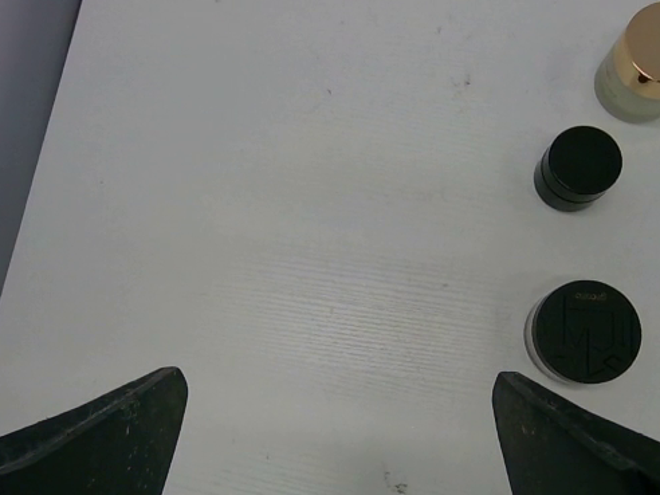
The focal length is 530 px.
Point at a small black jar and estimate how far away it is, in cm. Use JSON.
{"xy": [578, 167], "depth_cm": 31.3}
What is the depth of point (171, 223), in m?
0.350
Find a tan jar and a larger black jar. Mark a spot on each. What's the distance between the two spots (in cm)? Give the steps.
Tan jar: at (659, 59), depth ~ 30.7 cm
Larger black jar: at (585, 333), depth ~ 30.3 cm
Gap across the image ~ 16.9 cm
Depth gap = 30.7 - 30.3 = 0.4 cm
Total distance = sqrt(gap across the image**2 + depth gap**2) = sqrt(16.9**2 + 0.4**2) = 16.9 cm
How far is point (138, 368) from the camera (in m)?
0.336
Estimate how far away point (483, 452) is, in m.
0.321
